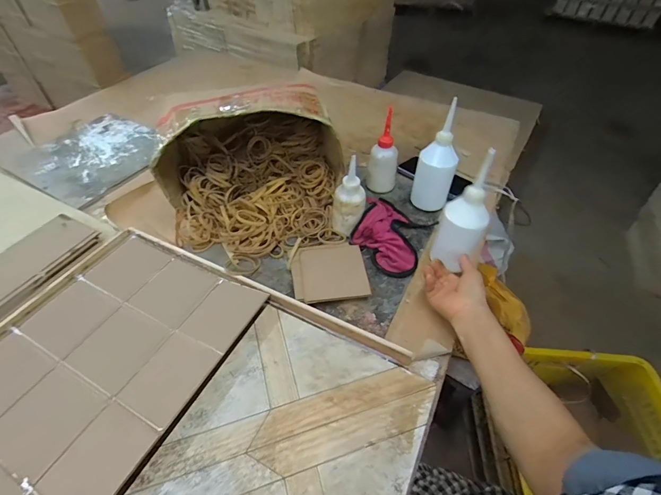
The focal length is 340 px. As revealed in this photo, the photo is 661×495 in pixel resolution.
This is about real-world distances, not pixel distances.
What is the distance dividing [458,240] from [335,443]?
34.4 cm

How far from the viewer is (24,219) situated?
68.0 centimetres

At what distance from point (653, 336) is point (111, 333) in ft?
5.920

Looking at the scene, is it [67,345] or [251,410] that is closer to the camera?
[251,410]

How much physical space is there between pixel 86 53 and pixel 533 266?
70.95 inches

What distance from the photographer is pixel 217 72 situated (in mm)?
1145

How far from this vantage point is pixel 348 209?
1.910ft

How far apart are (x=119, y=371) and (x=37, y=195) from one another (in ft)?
1.655

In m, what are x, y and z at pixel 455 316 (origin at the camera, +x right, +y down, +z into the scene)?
(0.173, 0.095, 0.463)

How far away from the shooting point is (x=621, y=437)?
90.2cm

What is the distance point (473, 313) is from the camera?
45.7 centimetres

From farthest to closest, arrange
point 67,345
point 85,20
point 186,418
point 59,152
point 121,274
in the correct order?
1. point 85,20
2. point 59,152
3. point 121,274
4. point 67,345
5. point 186,418

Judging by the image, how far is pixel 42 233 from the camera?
0.604m

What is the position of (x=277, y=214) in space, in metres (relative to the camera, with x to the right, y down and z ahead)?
(-0.102, -0.063, 0.643)

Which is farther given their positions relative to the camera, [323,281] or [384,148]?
[384,148]

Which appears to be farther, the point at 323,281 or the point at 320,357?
the point at 323,281

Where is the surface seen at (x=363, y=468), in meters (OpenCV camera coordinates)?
(0.039, 0.260, 0.393)

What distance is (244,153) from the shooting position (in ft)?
2.291

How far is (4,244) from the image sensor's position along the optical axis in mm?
640

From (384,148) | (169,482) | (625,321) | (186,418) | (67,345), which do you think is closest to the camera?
(169,482)

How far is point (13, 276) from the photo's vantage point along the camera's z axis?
1.798 feet

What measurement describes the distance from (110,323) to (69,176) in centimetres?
45.3

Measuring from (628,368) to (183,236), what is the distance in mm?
1114
